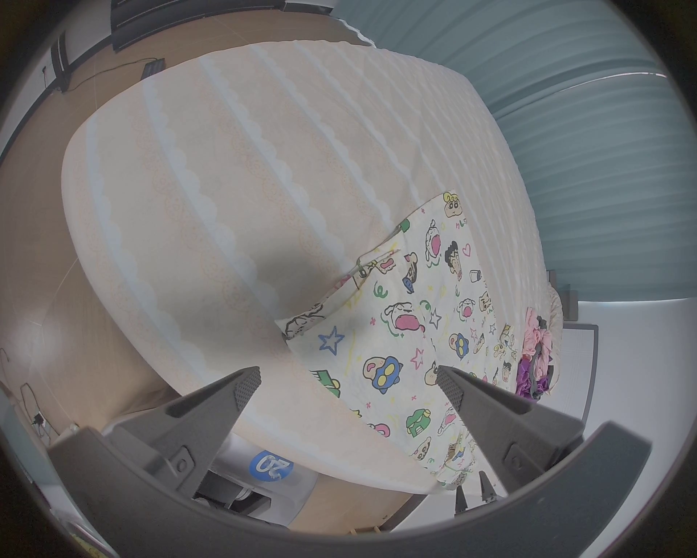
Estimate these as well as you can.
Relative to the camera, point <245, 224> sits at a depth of 14 cm.
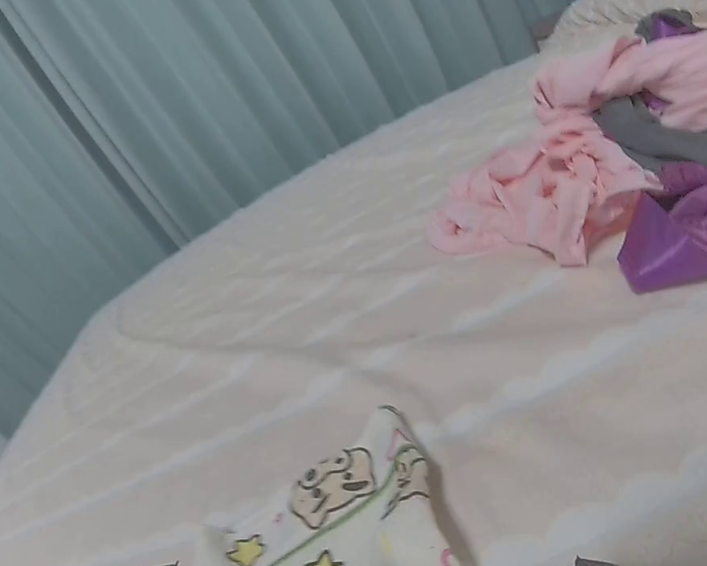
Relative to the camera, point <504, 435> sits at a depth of 18 cm.
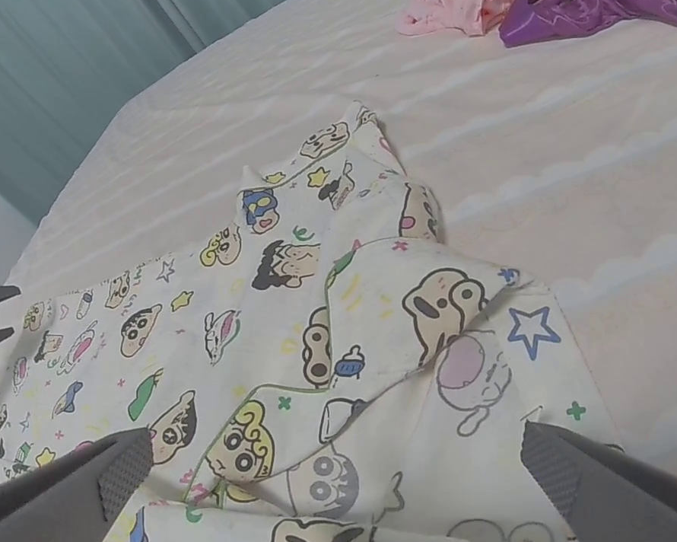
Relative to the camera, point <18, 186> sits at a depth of 189 cm.
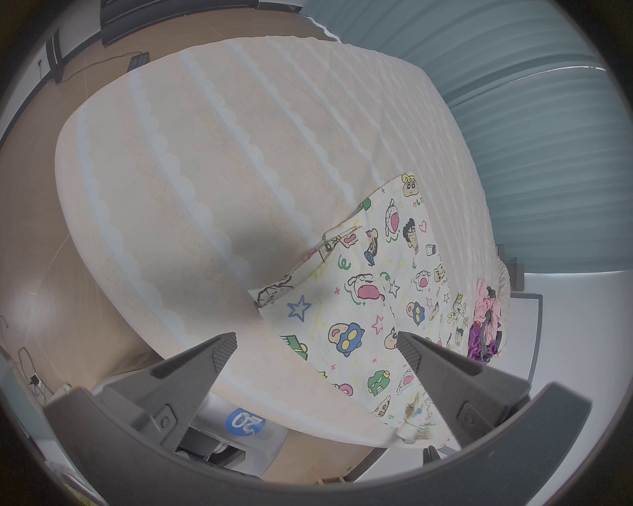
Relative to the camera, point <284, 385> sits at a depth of 15 cm.
